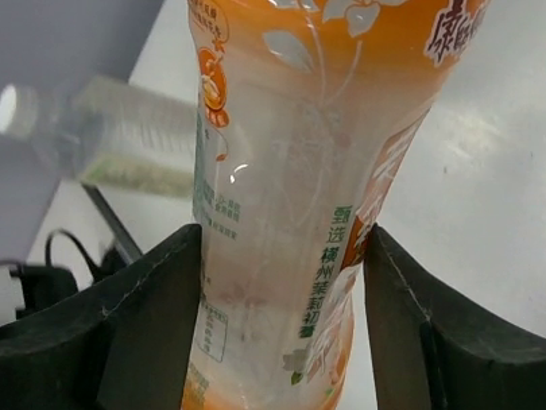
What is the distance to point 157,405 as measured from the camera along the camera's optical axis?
0.351 ft

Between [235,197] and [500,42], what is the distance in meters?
0.337

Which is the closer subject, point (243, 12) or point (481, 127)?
point (243, 12)

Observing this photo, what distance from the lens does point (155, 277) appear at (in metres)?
0.106

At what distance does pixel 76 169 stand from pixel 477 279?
1.081 ft

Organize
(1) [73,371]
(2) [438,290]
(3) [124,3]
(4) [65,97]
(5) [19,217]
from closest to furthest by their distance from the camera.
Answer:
(1) [73,371]
(2) [438,290]
(4) [65,97]
(3) [124,3]
(5) [19,217]

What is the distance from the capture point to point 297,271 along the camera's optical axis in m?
0.117

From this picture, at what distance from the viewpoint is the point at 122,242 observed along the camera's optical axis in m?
0.688

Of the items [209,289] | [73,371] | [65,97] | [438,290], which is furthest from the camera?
[65,97]

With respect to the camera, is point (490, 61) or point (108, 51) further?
point (108, 51)

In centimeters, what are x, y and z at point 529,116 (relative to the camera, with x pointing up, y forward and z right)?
(6.1, 35.1, 17.7)

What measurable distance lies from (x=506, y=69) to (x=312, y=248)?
318 millimetres

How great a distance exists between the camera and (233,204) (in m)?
0.110

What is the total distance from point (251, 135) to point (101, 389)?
0.048 metres

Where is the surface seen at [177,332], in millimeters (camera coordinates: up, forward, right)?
(-28, 121, -21)

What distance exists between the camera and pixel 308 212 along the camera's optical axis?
0.106m

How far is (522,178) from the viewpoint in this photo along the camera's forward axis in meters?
0.350

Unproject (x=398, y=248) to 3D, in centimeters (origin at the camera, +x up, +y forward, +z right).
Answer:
(-1.0, 12.2, 2.9)

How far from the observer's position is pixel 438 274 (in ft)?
1.267

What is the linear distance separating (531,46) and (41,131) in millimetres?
374

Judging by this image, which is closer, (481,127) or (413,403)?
(413,403)

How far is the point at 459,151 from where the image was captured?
0.385 metres

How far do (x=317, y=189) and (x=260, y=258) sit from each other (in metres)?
0.023
